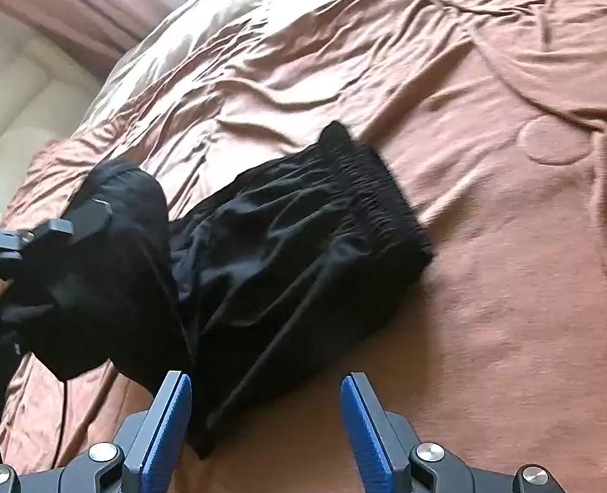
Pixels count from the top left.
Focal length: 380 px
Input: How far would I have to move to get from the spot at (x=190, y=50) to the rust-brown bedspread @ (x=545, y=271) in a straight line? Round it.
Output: 109 cm
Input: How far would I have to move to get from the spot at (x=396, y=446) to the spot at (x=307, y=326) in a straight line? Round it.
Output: 14 cm
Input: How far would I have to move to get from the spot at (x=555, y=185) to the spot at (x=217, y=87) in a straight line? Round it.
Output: 60 cm
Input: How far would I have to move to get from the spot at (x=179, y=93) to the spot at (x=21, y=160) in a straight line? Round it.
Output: 84 cm
